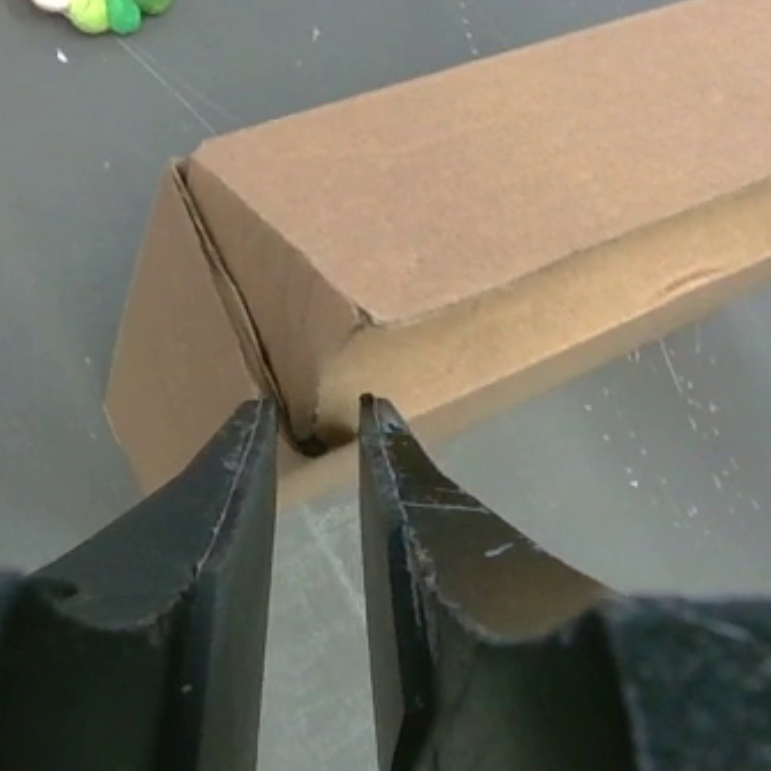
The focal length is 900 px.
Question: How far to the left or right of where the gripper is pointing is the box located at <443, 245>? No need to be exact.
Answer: That's 2 cm right.

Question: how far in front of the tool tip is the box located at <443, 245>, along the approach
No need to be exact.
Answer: 3 cm or so.

